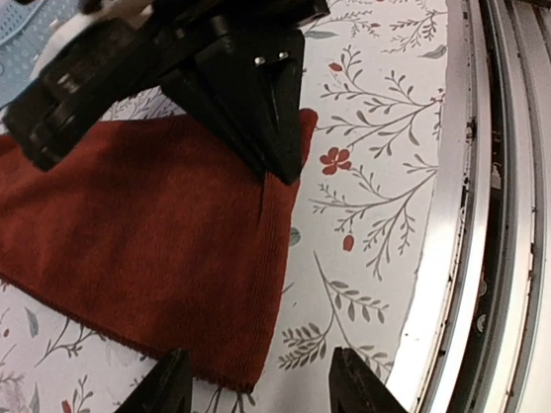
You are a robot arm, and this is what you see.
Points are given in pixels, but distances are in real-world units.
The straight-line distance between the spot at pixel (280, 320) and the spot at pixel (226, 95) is 4.2 in.
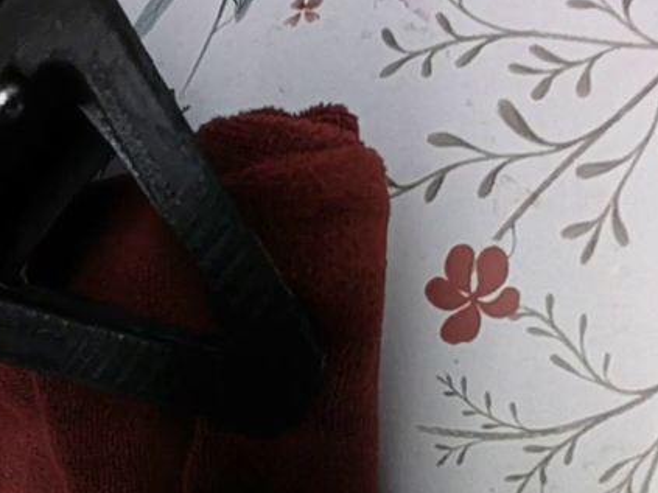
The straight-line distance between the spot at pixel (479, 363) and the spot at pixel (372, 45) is 2.9 in.
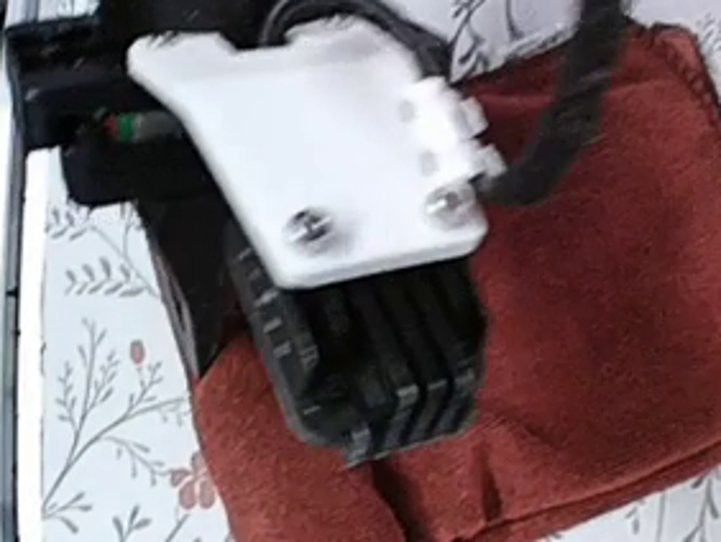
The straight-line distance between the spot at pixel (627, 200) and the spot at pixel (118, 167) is 6.3 in.
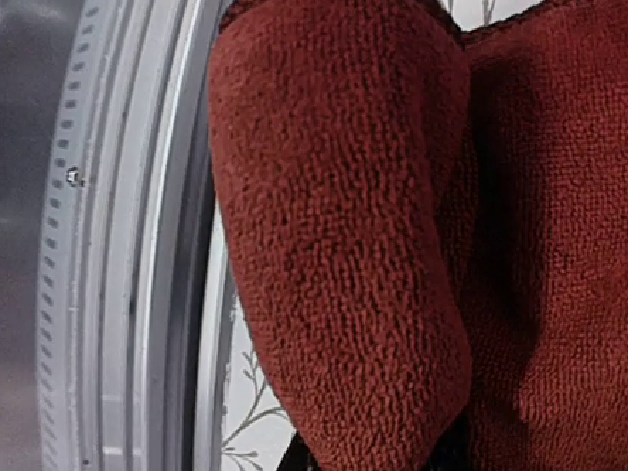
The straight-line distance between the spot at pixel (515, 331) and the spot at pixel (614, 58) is 2.2 in.
